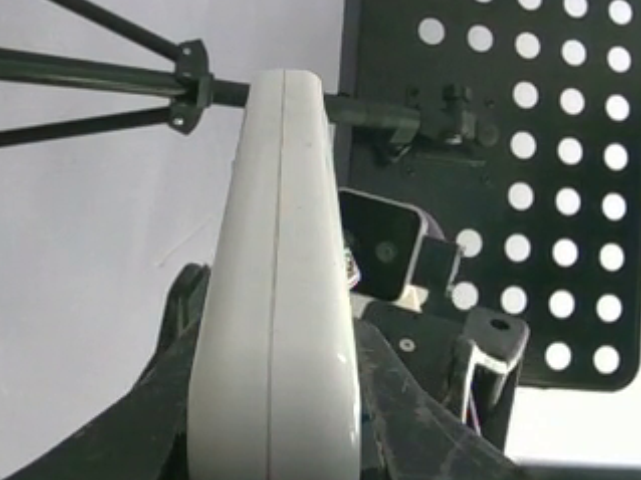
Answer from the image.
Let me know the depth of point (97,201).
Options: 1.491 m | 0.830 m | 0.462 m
0.830 m
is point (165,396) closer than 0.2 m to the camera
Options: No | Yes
Yes
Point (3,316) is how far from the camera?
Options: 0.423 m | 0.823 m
0.823 m
